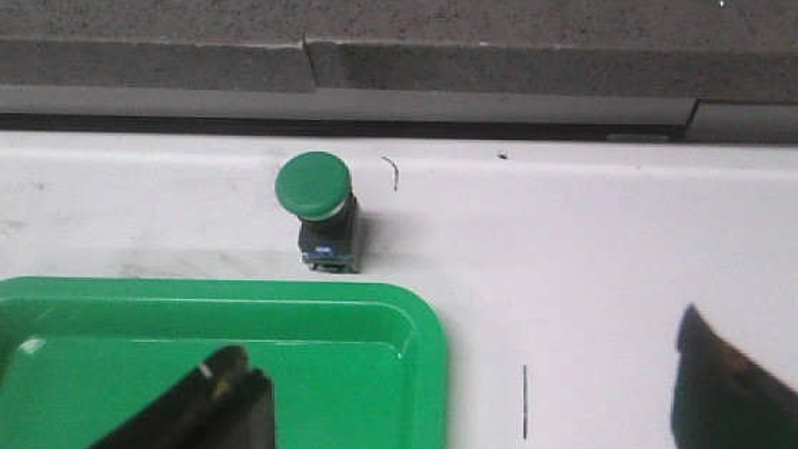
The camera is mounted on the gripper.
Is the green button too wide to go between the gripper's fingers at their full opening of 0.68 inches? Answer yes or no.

Yes

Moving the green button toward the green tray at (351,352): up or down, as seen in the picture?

Down

